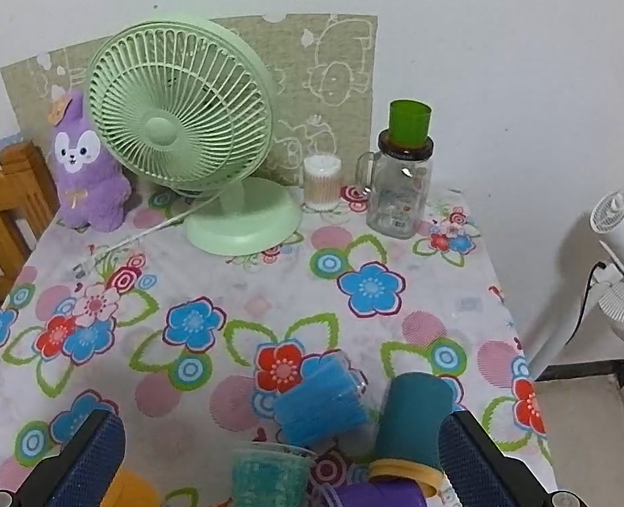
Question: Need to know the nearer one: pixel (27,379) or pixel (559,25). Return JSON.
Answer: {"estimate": "pixel (27,379)"}

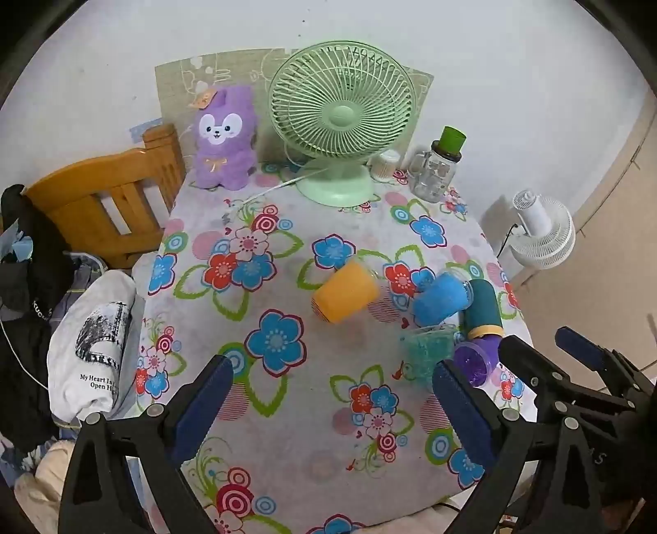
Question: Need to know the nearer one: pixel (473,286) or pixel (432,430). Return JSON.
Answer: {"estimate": "pixel (432,430)"}

